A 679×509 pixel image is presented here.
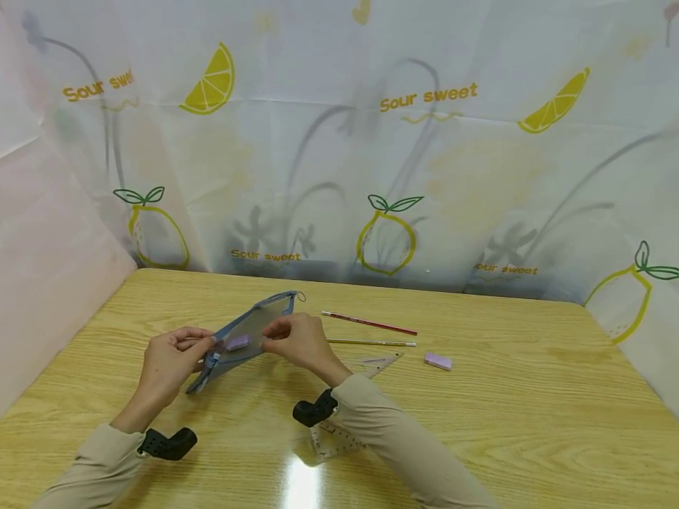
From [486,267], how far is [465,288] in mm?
81

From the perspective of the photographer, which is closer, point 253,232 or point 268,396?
point 268,396

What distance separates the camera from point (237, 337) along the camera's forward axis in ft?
1.85

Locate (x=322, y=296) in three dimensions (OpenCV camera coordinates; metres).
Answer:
(-0.035, 0.097, 0.683)

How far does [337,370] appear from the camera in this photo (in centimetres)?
41.6

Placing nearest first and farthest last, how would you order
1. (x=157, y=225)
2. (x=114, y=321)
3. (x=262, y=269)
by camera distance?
(x=114, y=321) < (x=157, y=225) < (x=262, y=269)

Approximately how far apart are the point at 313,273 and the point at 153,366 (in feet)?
1.57

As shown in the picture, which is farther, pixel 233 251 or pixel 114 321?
pixel 233 251

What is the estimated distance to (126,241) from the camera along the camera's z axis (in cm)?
75.5

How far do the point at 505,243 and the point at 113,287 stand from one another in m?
0.83

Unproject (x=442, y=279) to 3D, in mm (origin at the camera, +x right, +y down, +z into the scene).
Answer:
(253, 68, 828)

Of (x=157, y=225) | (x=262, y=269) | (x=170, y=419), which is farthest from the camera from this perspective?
(x=262, y=269)

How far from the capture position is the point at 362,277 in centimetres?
84.1

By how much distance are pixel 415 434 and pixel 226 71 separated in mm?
625

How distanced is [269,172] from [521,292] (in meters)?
0.69

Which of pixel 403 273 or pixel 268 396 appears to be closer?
pixel 268 396

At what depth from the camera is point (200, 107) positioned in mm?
543

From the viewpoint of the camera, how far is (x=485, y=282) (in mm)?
835

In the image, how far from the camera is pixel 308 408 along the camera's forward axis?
409 millimetres

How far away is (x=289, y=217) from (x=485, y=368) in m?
0.49

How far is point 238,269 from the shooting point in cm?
81.7

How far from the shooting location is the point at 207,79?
0.52 metres

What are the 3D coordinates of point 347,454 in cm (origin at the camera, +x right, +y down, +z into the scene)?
(1.1, 29.5, 44.4)
